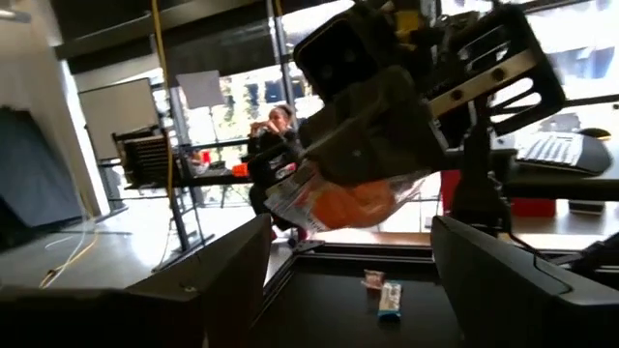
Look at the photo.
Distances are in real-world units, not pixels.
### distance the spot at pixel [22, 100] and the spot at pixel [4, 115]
0.35 m

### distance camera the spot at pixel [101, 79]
3.87 m

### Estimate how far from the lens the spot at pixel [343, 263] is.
0.65 m

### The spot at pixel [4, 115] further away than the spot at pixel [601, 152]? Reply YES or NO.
YES

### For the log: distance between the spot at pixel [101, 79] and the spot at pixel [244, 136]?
2.02 m

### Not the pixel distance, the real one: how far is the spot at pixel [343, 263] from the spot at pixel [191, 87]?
3.14 m

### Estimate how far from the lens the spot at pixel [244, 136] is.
3.59 m

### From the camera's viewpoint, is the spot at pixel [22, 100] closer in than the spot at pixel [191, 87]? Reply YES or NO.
NO

